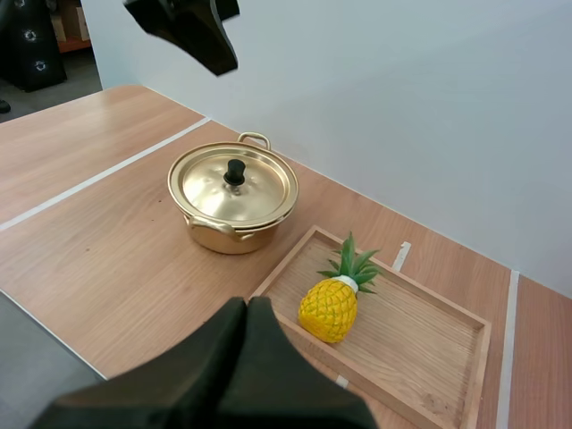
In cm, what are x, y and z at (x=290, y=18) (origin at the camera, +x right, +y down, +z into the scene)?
(0.1, -29.1, 50.1)

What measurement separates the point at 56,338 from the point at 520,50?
23.15 inches

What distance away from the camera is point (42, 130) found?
0.58 meters

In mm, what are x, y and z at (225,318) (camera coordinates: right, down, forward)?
(-18, 28, 95)

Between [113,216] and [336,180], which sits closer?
[113,216]

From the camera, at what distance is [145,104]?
69.9 centimetres

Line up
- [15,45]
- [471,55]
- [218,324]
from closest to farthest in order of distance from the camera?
[218,324]
[471,55]
[15,45]

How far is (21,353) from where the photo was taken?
3.173ft

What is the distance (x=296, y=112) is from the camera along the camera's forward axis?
0.59 metres

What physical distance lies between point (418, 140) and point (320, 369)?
344mm

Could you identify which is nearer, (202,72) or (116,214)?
(116,214)

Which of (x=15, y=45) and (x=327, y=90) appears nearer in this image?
(x=327, y=90)

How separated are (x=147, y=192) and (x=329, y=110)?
311mm

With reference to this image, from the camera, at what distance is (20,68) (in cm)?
176.3

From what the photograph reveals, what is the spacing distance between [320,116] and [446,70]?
0.20 meters

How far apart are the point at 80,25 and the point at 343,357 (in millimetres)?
2514

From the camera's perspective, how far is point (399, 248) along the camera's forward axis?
0.53 metres

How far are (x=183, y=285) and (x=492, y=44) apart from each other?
46.0 centimetres

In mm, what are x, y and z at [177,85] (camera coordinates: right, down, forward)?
(-228, -268, 697)

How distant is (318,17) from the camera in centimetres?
48.0

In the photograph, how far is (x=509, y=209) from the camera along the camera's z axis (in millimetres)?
491

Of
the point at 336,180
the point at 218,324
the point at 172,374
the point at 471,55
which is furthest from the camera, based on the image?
the point at 336,180

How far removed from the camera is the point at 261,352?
77 mm
